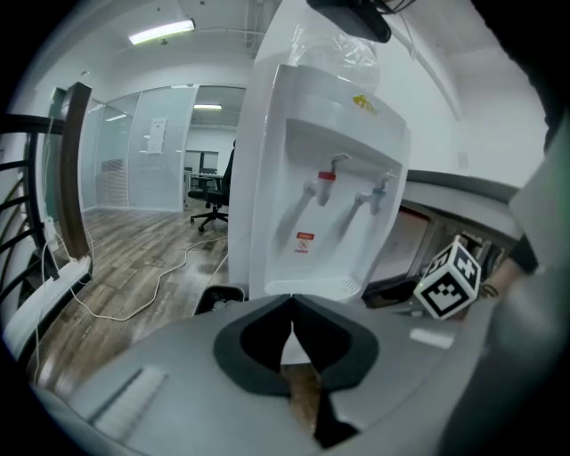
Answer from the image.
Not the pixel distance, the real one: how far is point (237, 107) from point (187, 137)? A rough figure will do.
approximately 187 cm

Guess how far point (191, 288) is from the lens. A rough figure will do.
approximately 65 cm

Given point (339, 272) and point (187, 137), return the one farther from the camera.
point (187, 137)

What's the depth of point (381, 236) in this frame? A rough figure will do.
approximately 26 cm

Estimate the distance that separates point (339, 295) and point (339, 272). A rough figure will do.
approximately 6 cm

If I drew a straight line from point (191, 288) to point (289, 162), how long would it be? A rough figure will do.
approximately 86 cm

